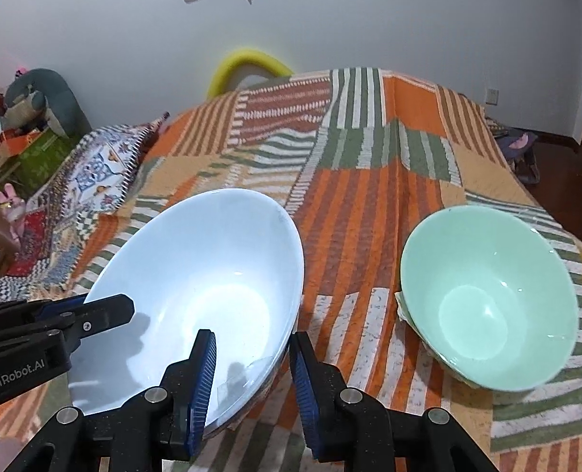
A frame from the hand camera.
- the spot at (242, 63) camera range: 117.0 cm
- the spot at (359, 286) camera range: 21.8 cm
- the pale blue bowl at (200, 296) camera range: 17.4 cm
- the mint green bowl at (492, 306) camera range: 19.2 cm
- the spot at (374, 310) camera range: 19.4 cm
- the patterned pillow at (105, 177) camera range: 56.6 cm
